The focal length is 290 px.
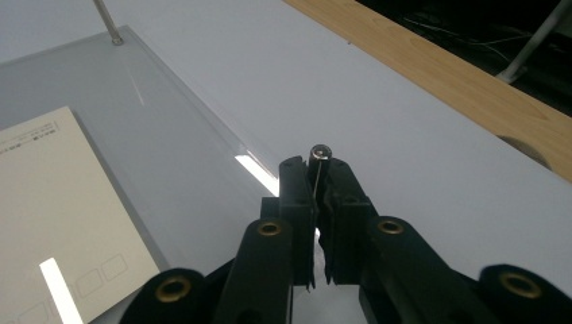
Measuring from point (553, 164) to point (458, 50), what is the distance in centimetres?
155.3

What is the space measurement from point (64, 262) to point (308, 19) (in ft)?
0.858

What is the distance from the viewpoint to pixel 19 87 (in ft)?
0.661

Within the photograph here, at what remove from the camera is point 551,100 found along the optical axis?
1308mm

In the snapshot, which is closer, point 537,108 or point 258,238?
point 258,238

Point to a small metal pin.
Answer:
(320, 153)

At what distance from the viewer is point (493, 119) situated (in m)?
0.235

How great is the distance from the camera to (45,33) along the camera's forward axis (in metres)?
0.240

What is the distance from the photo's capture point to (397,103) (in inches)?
8.48

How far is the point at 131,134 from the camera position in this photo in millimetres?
182

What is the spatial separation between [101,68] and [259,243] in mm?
220

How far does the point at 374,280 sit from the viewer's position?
0.067 metres

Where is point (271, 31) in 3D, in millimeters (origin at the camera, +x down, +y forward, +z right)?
(-115, 260, -12)

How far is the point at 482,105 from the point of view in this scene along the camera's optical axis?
24.4 cm

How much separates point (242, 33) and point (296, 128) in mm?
120

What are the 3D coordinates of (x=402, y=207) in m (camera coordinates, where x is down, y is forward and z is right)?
(0.025, 0.164, 0.066)

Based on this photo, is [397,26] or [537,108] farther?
[397,26]

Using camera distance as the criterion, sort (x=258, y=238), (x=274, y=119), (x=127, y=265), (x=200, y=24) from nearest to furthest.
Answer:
(x=258, y=238)
(x=127, y=265)
(x=274, y=119)
(x=200, y=24)
